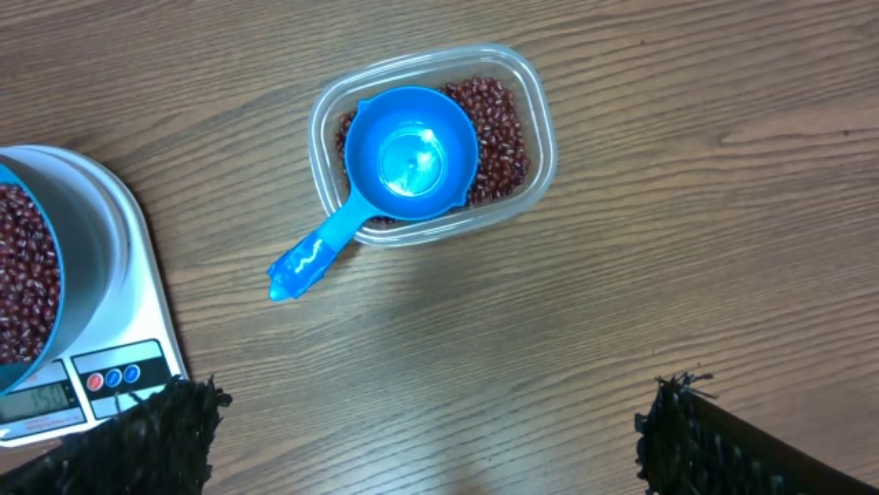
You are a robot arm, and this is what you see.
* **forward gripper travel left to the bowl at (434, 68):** 250mm
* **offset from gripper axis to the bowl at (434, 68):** 2mm to the left / 55mm up
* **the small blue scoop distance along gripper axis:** 248mm
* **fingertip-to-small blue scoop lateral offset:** 20mm to the left
